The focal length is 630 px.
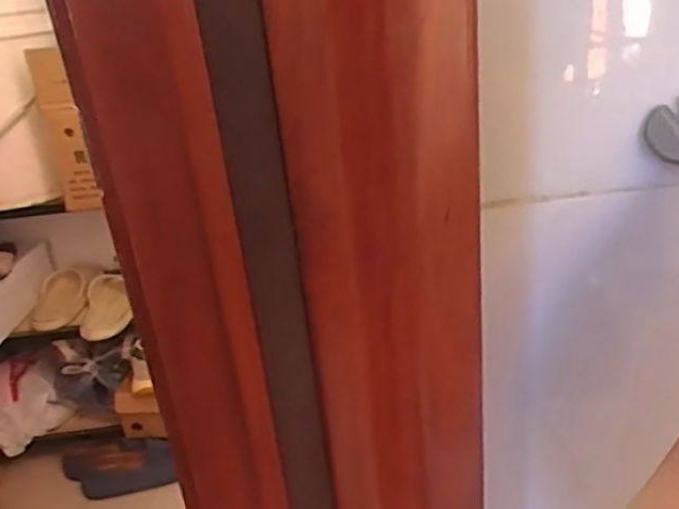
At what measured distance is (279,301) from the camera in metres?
0.170

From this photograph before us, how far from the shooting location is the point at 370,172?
0.154 metres

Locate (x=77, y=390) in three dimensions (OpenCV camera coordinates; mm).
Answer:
(-612, 319, 1498)

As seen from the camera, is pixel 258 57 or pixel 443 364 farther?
pixel 443 364

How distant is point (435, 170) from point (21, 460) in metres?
1.566

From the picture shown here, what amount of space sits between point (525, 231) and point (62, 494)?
1519 millimetres

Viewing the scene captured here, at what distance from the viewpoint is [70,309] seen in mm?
1418

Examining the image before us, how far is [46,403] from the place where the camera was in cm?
147.3

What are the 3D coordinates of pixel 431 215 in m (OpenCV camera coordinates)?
(0.023, -0.010, 0.155)

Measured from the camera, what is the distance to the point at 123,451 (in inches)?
57.59

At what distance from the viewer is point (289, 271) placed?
0.548ft

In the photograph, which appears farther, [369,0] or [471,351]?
[471,351]

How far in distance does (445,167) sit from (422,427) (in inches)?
3.10

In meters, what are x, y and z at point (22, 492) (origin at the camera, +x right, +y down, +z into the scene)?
(-0.695, 0.523, 1.410)

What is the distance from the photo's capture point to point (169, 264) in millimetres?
160

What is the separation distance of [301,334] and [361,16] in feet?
0.276

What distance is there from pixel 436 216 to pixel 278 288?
4.6 centimetres

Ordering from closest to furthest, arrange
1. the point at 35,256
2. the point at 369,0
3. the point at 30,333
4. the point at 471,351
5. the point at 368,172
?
the point at 369,0
the point at 368,172
the point at 471,351
the point at 30,333
the point at 35,256

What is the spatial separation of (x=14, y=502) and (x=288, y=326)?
1.488 metres

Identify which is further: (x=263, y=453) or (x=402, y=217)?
(x=263, y=453)

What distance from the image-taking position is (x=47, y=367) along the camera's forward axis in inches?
57.19

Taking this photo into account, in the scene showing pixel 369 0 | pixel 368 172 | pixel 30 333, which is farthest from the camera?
pixel 30 333

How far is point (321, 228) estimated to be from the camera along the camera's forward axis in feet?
0.533
